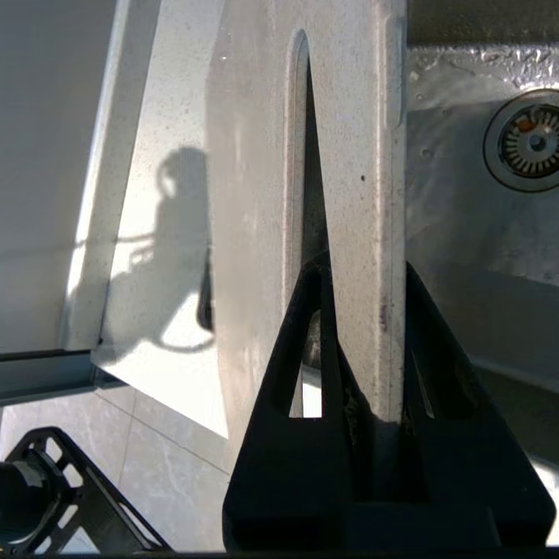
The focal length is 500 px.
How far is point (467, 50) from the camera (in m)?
0.605
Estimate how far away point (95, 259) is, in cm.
61.7
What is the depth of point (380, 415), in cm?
8.9
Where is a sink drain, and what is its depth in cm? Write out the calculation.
Position in the image: (539, 133)
Edges: (538, 91), (538, 191)
Apparent size = 191 - 91 = 100 px
Actual size ≈ 11.4 cm
Depth = focal length × actual size / apparent size = 500 × 11.4 / 100 = 57.0 cm
